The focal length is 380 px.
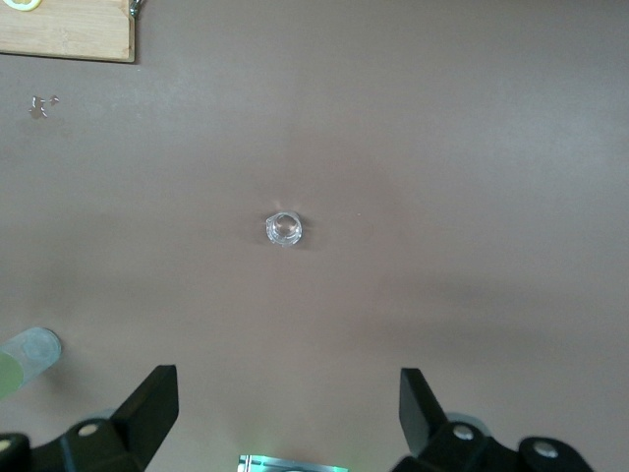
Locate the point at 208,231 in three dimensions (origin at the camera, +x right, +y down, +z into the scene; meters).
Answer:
(-0.170, -0.010, 0.598)

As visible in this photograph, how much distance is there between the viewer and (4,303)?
0.630 metres

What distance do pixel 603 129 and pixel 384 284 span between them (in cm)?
39.5

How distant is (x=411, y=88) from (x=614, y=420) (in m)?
0.647

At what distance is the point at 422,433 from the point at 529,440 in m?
0.031

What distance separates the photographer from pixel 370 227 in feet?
1.936

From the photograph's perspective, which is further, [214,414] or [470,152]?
[214,414]

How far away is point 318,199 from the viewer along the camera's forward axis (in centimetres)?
58.4

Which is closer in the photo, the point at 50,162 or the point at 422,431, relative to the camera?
the point at 422,431

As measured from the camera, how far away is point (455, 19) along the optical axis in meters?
0.530

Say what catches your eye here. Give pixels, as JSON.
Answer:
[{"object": "small clear glass", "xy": [285, 227]}]

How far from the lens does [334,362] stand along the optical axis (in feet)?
2.082

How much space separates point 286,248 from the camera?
60.0 centimetres

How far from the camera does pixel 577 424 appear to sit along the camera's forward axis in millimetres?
643

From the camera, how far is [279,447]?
0.670 m

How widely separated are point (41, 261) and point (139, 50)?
37.0cm

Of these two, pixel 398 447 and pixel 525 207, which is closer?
pixel 525 207

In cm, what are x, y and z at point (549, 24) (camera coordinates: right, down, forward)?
(32.6, -30.0, 52.9)
